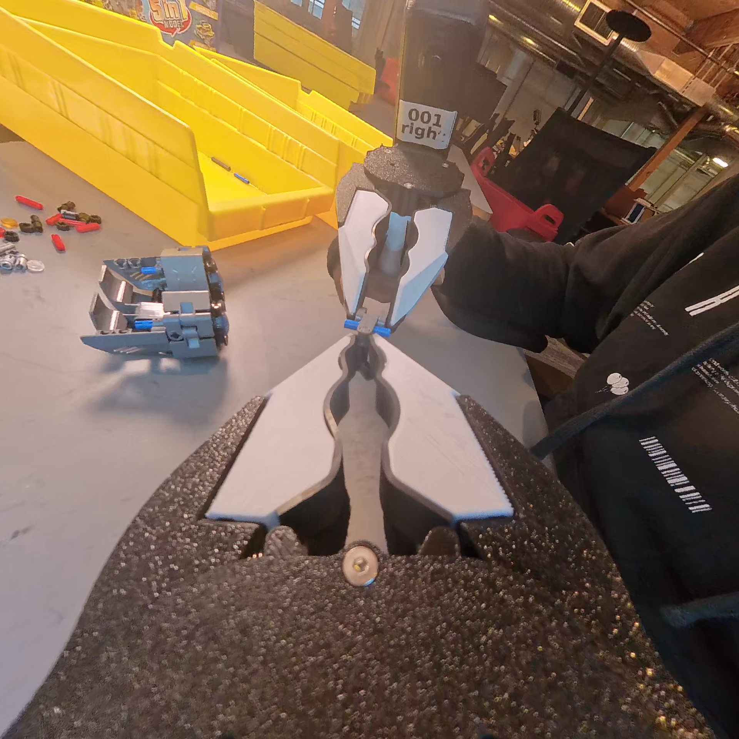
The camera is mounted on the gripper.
Operator: What depth would a depth sensor at the camera report for the spot at (448,130)? Reply in plain English.
Robot: The spot at (448,130) sits about 21.8 cm away.
Operator: So how much further back is the spot at (92,250) than the spot at (85,576), then? Reply in plain English.
Robot: 11.7 cm more distance.
Operator: Judge whether the spot at (93,112) lies more than 10 cm away from the camera. Write 1 for yes and 0 for no.
Robot: 1
Operator: How far back from the lens is the spot at (517,101)? Reply in plain English.
Robot: Looks like 472.4 cm.
Operator: How much distance separates the camera from the spot at (255,412)? Reply in plain English.
Robot: Around 9.0 cm.
